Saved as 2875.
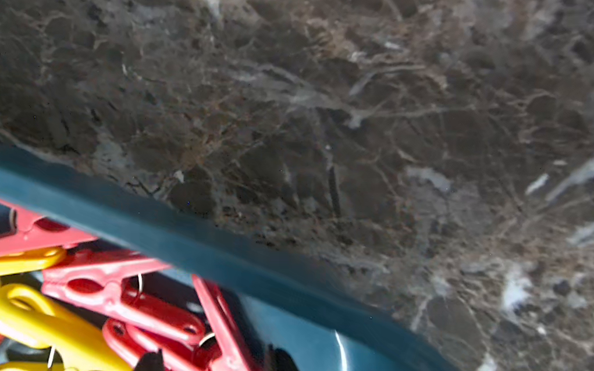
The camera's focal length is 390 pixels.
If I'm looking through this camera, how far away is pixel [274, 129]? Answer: Approximately 136mm.
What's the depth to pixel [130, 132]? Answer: 128mm, roughly.
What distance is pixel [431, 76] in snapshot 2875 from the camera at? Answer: 142mm from the camera.
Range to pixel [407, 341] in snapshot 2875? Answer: About 81mm from the camera.
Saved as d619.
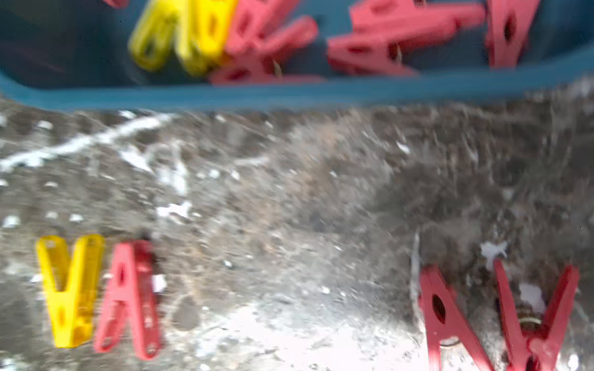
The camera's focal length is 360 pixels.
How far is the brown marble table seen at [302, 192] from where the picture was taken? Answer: Looks like 176mm.
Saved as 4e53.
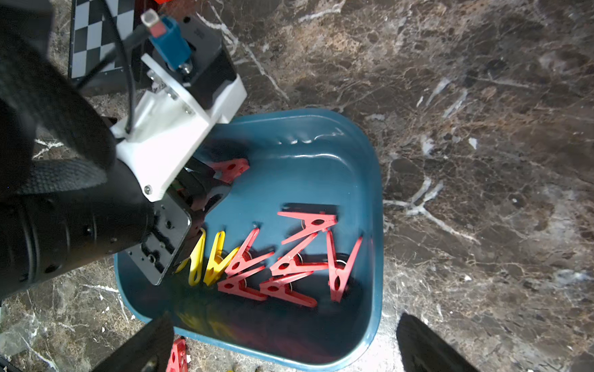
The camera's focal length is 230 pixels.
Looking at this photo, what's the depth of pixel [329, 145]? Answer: I'd say 206mm.
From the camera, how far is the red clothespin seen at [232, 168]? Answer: 231mm, roughly.
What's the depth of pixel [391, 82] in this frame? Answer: It's about 206mm away.
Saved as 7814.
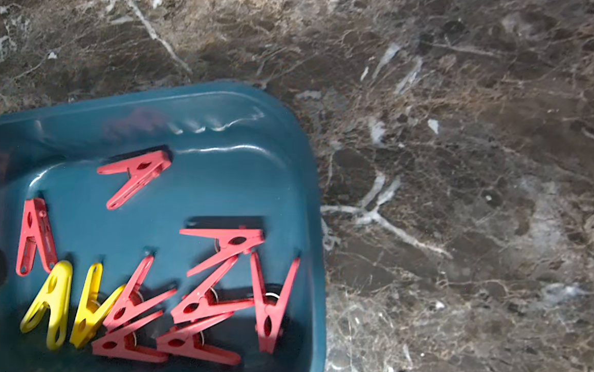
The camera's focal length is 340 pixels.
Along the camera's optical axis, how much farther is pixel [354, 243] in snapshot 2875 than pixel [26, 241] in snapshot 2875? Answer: Close to 34mm.
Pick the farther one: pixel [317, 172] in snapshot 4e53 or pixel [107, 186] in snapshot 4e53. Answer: Pixel [317, 172] in snapshot 4e53 sits farther back.
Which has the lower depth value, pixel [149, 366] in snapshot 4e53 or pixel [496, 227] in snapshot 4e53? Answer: Pixel [149, 366] in snapshot 4e53.
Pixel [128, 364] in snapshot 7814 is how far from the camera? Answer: About 214mm from the camera.
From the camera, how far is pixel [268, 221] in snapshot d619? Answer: The camera is 182mm from pixel [268, 221] in snapshot d619.
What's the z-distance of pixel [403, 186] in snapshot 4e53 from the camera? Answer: 198mm or so.
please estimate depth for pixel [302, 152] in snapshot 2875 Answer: It's roughly 139mm from the lens.
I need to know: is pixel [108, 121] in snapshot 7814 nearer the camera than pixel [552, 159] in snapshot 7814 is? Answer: Yes
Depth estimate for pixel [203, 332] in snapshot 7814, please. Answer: Pixel [203, 332] in snapshot 7814 sits about 222mm away.
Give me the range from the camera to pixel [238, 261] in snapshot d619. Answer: Maybe 188mm.
